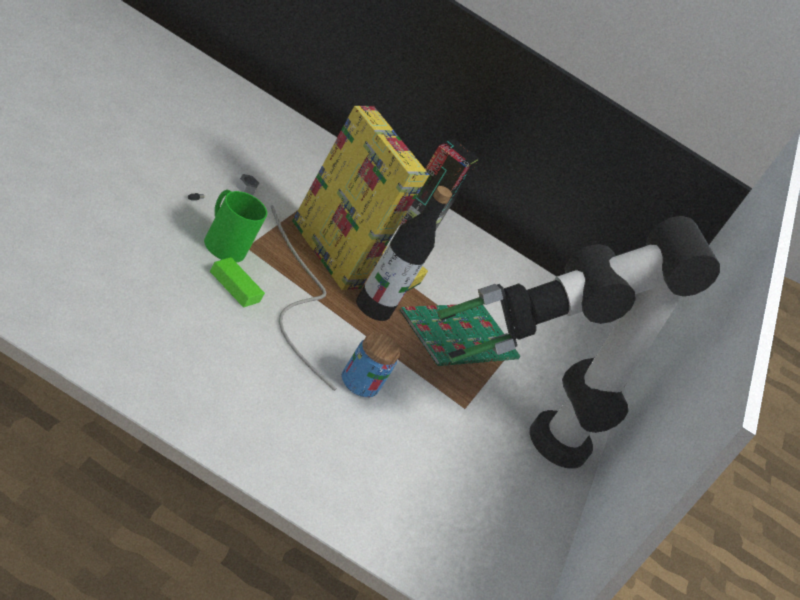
> In this photo, does the nut seen at (247, 184) lie less than 5.6 m from the point the shot was taken from?
[A] Yes
[B] No
A
> How far is the spot at (443, 352) to the spot at (118, 452)?
[A] 0.47 m
[B] 2.20 m
[C] 1.02 m
C
> The block seen at (237, 282) is how far from the camera?
[A] 2.64 m
[B] 4.91 m
A
